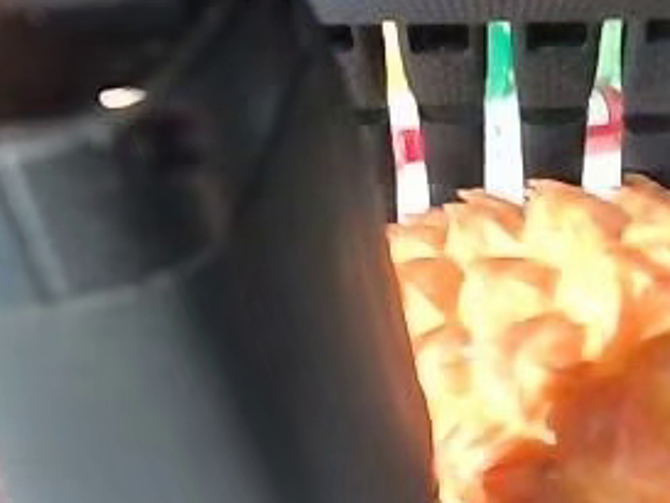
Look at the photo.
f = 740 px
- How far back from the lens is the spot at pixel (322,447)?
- 2.7 in
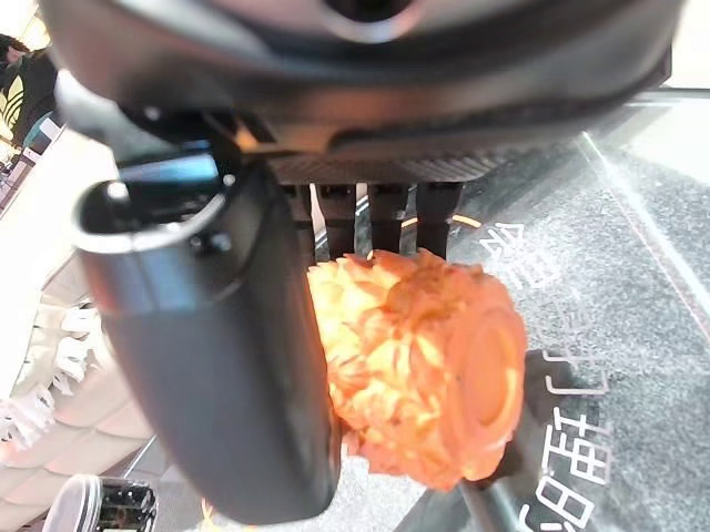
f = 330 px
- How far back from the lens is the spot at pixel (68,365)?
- 22.9 in
